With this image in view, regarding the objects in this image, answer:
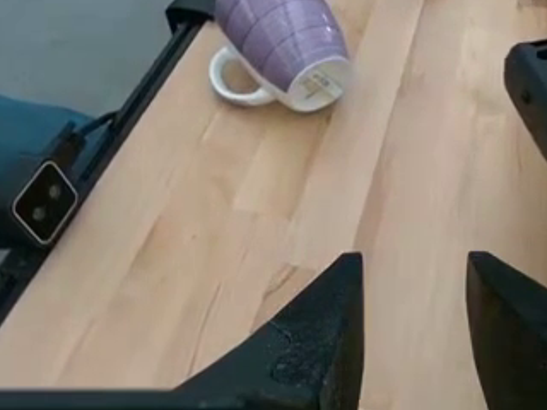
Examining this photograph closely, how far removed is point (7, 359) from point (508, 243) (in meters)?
0.32

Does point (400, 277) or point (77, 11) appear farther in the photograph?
point (77, 11)

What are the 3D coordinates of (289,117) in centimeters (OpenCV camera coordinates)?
(1.5, -7.2, 45.6)

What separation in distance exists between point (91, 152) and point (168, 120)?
63 millimetres

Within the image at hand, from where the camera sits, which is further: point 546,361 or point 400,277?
point 400,277

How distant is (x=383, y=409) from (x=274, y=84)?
0.24 metres

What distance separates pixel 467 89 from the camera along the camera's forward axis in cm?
45.7

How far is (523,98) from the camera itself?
7.56 inches

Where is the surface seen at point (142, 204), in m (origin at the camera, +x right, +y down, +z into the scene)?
(-0.091, -0.001, 0.420)

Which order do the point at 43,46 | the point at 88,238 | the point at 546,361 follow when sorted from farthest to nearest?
1. the point at 43,46
2. the point at 88,238
3. the point at 546,361

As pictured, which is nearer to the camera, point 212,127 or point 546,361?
point 546,361

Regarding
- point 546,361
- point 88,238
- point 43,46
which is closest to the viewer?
point 546,361

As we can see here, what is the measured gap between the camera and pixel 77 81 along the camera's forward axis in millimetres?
1728

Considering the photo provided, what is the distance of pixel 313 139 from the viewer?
440 mm

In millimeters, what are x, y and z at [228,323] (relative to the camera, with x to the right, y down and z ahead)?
(-26, 73, 356)

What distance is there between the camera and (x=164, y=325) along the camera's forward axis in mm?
360

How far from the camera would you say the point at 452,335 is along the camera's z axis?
33.2 cm

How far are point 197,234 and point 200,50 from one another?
0.20m

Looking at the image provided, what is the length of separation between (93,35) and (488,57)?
1.62 metres

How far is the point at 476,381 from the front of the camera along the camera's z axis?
31.5 centimetres

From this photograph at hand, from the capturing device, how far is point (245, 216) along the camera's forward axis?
0.40 metres

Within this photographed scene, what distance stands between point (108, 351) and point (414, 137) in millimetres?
261

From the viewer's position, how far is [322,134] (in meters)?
0.44
